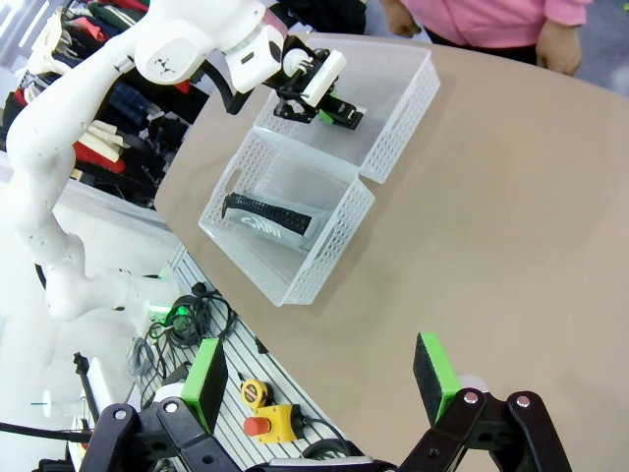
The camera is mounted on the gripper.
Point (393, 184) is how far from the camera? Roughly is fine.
20 inches.
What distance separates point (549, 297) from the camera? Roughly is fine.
13 inches.
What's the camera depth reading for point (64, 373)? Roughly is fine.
51 inches.
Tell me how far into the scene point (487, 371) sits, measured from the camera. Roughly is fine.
14 inches.
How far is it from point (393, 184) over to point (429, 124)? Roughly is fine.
4 inches.
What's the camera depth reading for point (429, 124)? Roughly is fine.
20 inches.
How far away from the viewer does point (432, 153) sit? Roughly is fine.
19 inches.
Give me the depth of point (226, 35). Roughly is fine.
15 inches.
